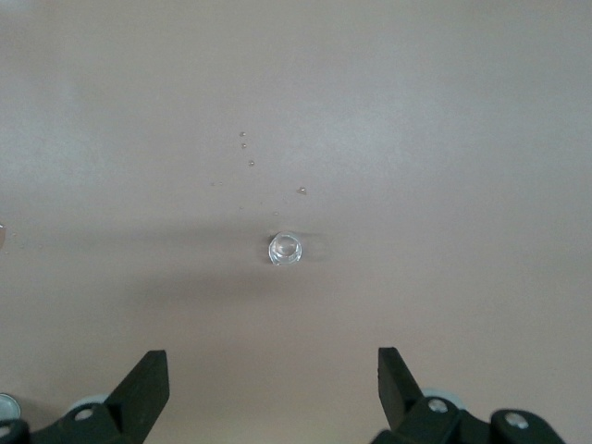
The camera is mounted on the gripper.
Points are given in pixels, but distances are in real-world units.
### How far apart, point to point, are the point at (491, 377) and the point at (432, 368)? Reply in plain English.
It comes to 4.4 in.

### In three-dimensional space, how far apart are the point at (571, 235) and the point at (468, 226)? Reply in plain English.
I'd say 7.1 in.

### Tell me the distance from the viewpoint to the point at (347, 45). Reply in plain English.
Roughly 22.5 in from the viewpoint.

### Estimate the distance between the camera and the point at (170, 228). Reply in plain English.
I'd estimate 24.1 in.

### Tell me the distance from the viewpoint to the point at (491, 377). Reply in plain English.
It's 25.7 in away.

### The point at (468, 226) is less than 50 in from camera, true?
yes

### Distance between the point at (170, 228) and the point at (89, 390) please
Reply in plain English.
I get 13.5 in.

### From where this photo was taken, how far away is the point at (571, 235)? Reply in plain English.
Depth: 24.2 in.

